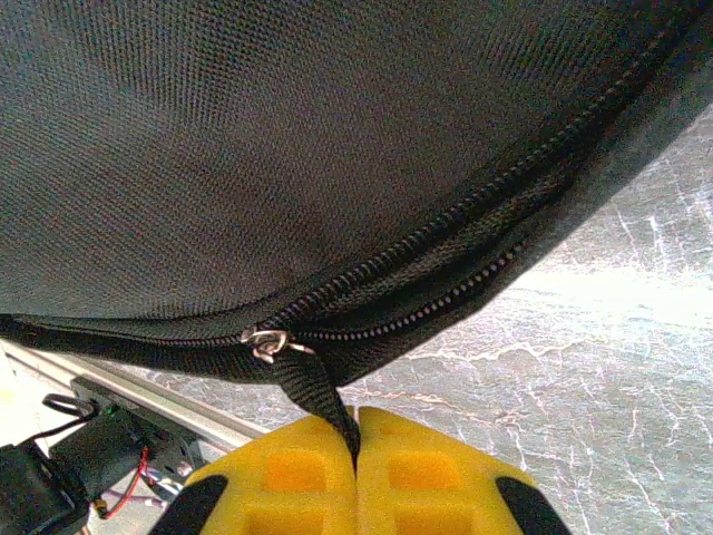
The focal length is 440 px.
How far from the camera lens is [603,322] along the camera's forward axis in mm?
154

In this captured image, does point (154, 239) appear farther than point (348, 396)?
No

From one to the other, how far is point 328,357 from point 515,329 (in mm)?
100

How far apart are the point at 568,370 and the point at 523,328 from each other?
23 mm

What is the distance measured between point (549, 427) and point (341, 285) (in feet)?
0.43

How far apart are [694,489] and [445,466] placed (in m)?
0.15

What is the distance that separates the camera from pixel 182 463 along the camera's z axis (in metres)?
0.38

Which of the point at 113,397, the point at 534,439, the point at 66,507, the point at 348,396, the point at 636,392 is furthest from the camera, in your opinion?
the point at 113,397

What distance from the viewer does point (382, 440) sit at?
0.243 feet

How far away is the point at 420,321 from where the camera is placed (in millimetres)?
98

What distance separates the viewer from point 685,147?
0.404 feet

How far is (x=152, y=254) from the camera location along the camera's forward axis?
122mm

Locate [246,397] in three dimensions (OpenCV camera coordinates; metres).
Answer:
(-0.079, 0.093, 0.302)

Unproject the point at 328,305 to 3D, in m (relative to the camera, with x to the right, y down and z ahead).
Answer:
(-0.008, 0.010, 0.101)

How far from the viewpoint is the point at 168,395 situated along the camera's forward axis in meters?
0.37

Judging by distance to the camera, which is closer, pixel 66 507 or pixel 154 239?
pixel 154 239

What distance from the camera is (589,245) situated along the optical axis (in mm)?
147

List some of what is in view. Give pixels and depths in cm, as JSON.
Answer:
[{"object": "zipper track", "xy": [468, 279], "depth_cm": 9.6}, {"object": "black zipper pull strap", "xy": [312, 385], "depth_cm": 9.0}, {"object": "silver slider", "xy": [267, 340], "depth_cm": 10.1}]
